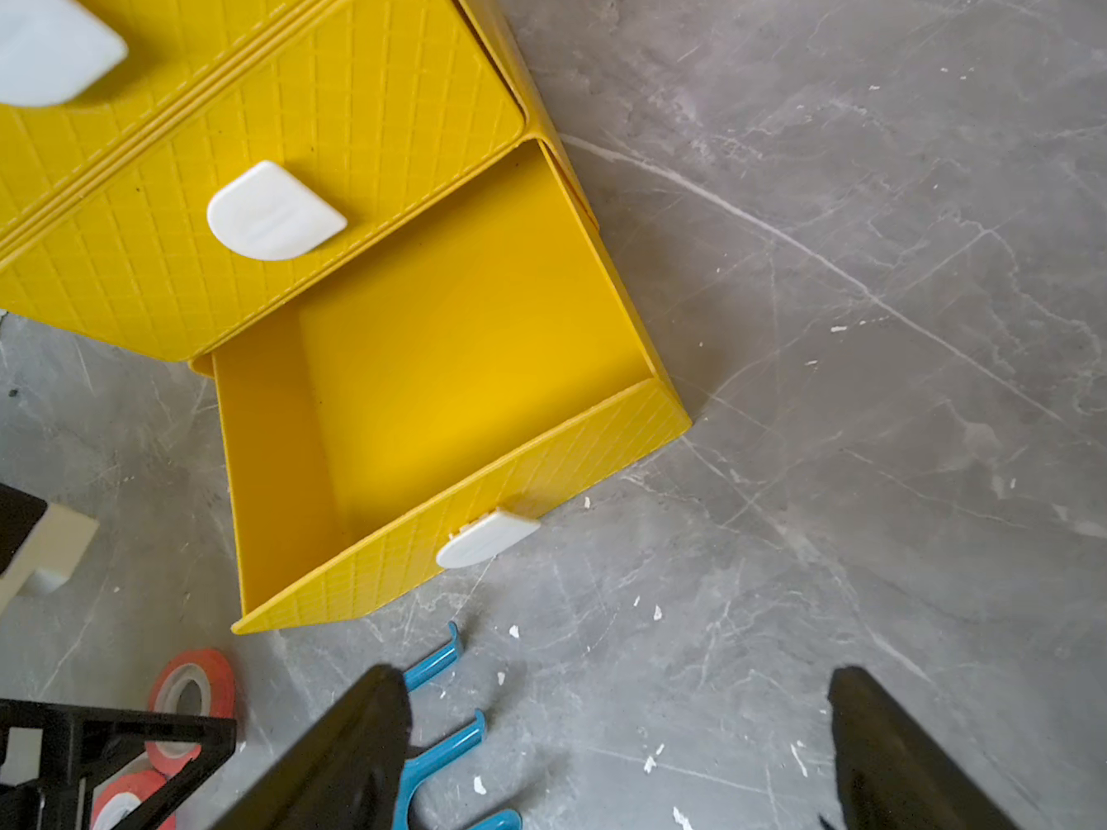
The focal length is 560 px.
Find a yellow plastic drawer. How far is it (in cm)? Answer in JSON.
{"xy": [377, 104], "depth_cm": 18.7}
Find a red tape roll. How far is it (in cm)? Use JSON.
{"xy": [196, 669], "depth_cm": 28.7}
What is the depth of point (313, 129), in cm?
18.6
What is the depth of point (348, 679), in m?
0.258
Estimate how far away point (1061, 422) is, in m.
0.197
